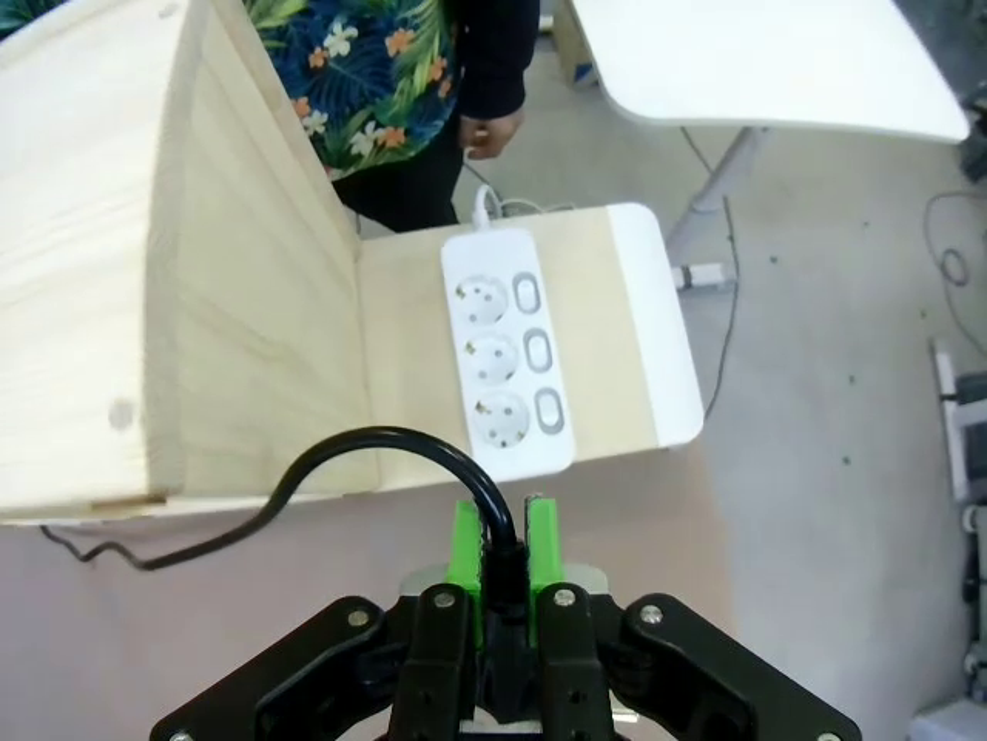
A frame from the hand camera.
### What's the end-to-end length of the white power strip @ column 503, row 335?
176mm.

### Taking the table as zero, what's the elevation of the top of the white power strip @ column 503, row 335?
93mm.

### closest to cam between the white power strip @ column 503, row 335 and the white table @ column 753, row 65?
The white power strip.

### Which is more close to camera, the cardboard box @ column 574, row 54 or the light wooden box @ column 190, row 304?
The light wooden box.

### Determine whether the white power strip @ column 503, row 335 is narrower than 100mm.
Yep.

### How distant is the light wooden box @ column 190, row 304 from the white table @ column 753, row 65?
682mm.

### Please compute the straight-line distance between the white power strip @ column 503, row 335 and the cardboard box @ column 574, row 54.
1441mm.

